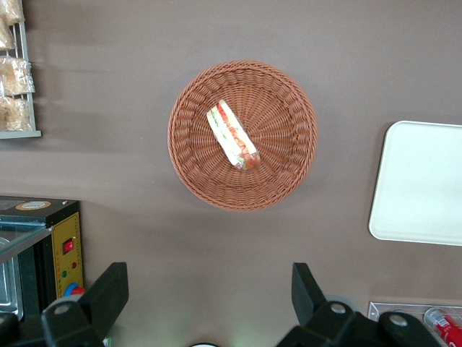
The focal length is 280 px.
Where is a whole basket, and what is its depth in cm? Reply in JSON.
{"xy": [275, 111], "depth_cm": 57.9}
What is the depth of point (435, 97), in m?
0.58
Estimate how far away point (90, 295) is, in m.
0.12
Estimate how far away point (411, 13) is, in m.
0.55
